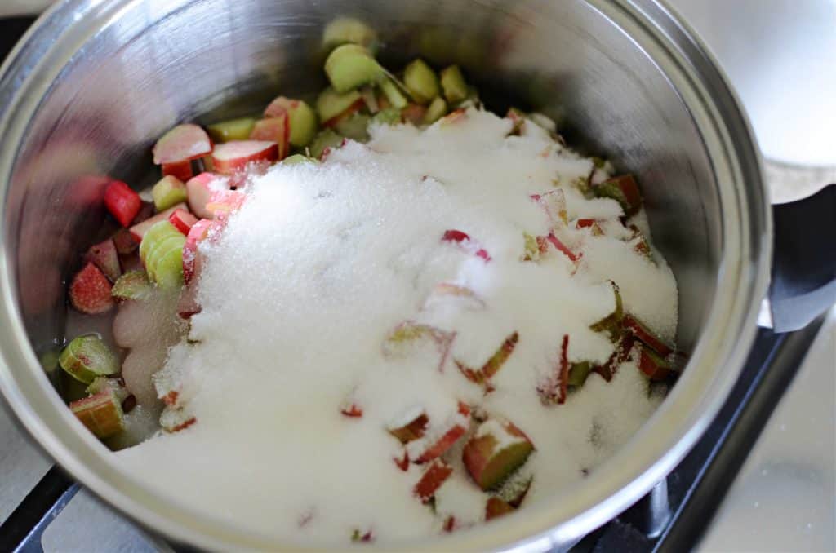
Query: What's the z-distance of the diced fruit chunk at (495, 453) from the camera (millimetres)?
Result: 374 mm.
Query: Work out how far the red rhubarb piece at (242, 154) is from the green rhubarb piece at (163, 254). Give it in millimetres.
Result: 56 mm.
Query: Compute the depth of the red rhubarb piece at (242, 154) in camera coordinates. Give it in millimetres.
Result: 463 mm.
Query: Straight-line distance, the spot at pixel (237, 22) to the diced fruit chunk at (495, 453) (millimetres)?
Result: 196 mm.
Query: Camera distance of the green rhubarb piece at (163, 254) (millimetres)?
Result: 430 mm.
Query: Give me the range from the camera to the spot at pixel (237, 22). Give it in millimetres.
Result: 459 mm.
